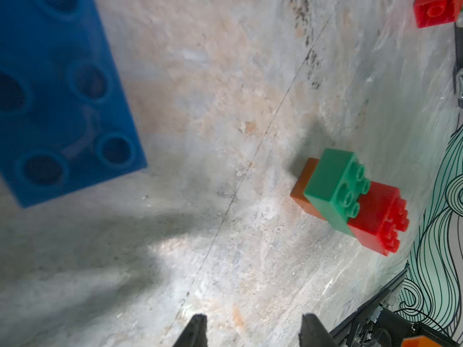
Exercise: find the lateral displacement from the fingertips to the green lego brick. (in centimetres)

right 4.8

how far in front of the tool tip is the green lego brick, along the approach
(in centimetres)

5.3

